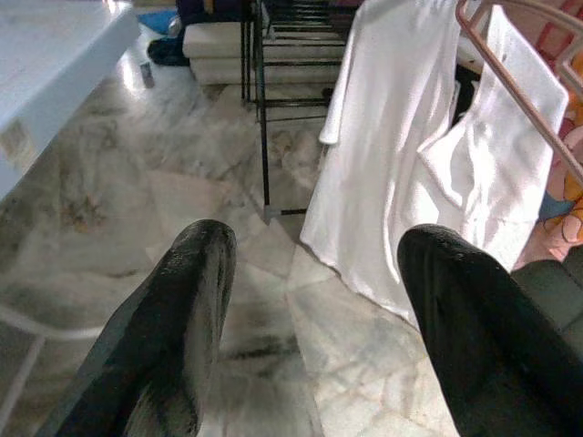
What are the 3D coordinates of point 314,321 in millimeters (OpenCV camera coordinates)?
(51, 272, 967)

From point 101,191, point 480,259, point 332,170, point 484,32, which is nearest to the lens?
point 480,259

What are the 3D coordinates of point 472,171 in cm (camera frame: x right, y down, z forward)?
(30.1, -7.8, 63.0)

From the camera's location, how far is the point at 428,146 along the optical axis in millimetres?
646

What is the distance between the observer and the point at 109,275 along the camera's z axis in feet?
3.33

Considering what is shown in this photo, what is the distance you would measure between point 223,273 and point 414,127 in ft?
2.14

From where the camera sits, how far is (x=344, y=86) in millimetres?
740

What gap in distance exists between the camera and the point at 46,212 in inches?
46.51

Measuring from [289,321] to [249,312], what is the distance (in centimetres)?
10.7

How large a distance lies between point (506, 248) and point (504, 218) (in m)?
0.06

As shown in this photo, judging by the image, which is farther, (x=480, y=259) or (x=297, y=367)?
(x=297, y=367)

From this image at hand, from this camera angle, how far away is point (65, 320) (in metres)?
0.91

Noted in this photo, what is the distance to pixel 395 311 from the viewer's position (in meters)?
0.98

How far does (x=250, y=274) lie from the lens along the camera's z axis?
3.479 feet

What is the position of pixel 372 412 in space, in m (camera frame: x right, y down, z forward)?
(0.170, 0.434, 0.821)

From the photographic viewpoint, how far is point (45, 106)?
1.003ft

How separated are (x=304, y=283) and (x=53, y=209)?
0.85m

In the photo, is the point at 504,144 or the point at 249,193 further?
the point at 249,193

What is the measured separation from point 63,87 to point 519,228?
2.223 feet

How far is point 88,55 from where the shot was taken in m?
0.39

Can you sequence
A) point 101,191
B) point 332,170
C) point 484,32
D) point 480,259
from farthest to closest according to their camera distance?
point 101,191 > point 332,170 > point 484,32 > point 480,259

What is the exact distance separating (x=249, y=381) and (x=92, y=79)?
70.6 cm

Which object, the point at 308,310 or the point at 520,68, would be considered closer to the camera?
the point at 520,68
